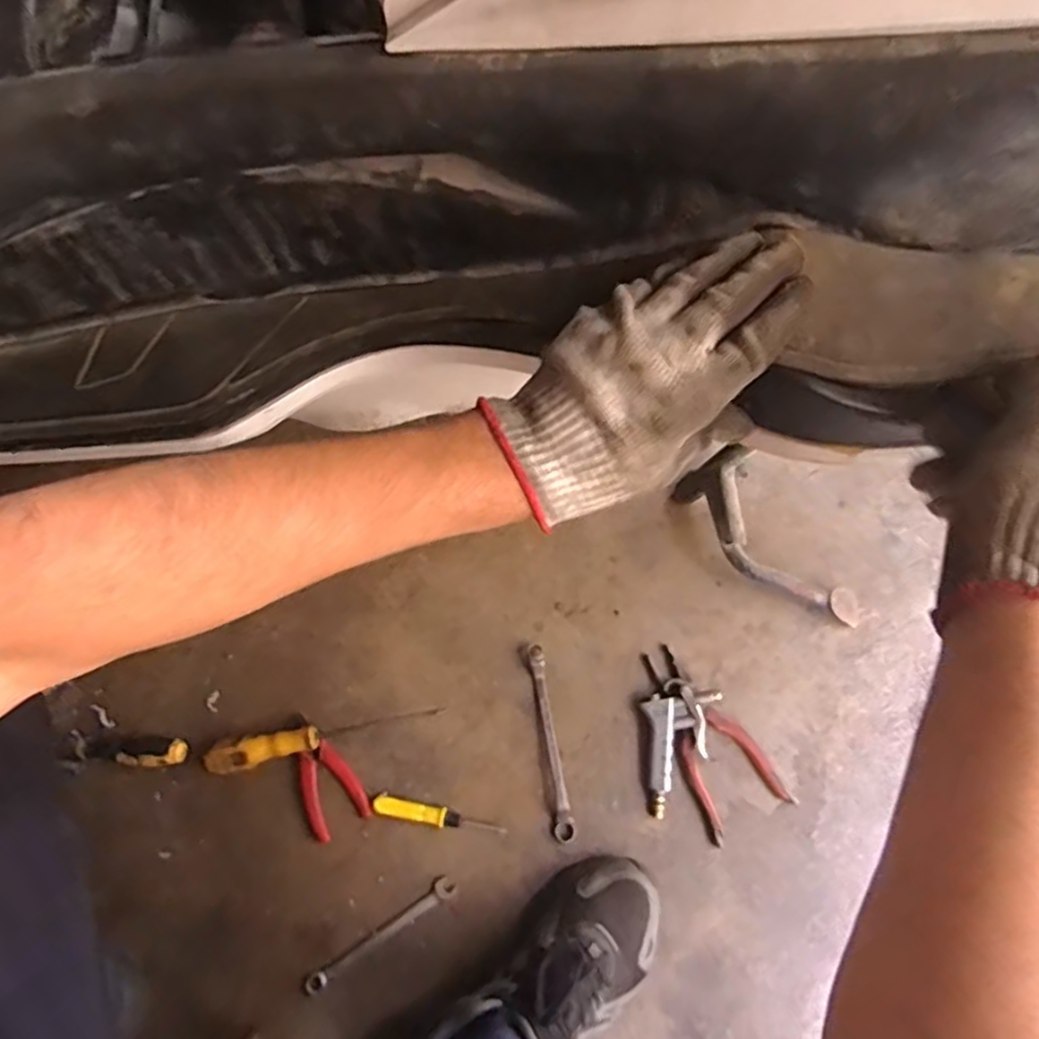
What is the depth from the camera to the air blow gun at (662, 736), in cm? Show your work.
Opposite edges: (687, 684), (651, 814)
Real size across the view ≈ 13.7 cm
Size in the image = √((687 - 651)² + (814 - 684)²) = 135 px
Focal length ≈ 690 px
Depth = focal length × real size / size in the image = 690 × 13.7 / 135 = 70.0 cm
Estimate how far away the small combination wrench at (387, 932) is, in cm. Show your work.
Opposite edges: (302, 989), (453, 881)
Real size across the view ≈ 18.0 cm
Size in the image = √((453 - 302)² + (989 - 881)²) = 186 px
Depth = focal length × real size / size in the image = 690 × 18.0 / 186 = 66.8 cm
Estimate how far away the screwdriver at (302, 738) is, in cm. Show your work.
Opposite edges: (201, 764), (439, 707)
Real size across the view ≈ 25.4 cm
Size in the image = √((439 - 201)² + (764 - 707)²) = 245 px
Depth = focal length × real size / size in the image = 690 × 25.4 / 245 = 71.5 cm
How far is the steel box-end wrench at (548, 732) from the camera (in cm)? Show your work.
Opposite edges: (532, 643), (565, 844)
Real size across the view ≈ 21.2 cm
Size in the image = √((565 - 532)² + (844 - 643)²) = 204 px
Depth = focal length × real size / size in the image = 690 × 21.2 / 204 = 71.7 cm
